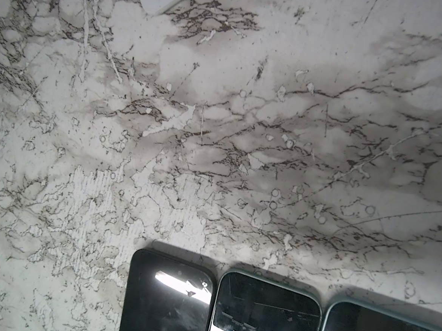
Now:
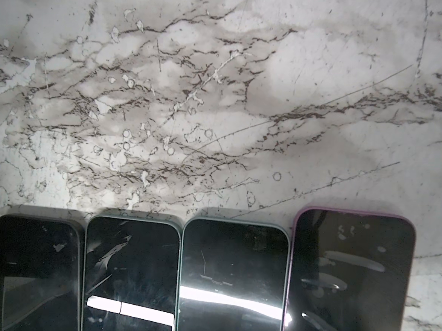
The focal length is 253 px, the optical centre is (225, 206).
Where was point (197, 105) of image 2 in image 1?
[362, 178]
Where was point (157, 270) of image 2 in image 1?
out of view
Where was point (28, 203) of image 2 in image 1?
[162, 239]
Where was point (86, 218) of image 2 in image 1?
[217, 267]
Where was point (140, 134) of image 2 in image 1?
[291, 197]
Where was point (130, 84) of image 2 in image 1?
[288, 144]
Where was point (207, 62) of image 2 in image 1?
[382, 135]
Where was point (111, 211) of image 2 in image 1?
[245, 266]
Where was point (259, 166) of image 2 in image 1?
[426, 257]
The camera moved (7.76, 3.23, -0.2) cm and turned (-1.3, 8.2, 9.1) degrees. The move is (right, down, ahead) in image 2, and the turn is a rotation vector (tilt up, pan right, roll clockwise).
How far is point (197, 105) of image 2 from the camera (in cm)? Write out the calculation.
Same point in image 1: (362, 178)
Lens distortion: small, but non-square pixels can throw off triangulation
Estimated depth ~ 17.1 cm
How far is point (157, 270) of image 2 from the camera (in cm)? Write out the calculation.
Same point in image 1: out of view, so can't triangulate
Estimated depth ~ 17.9 cm
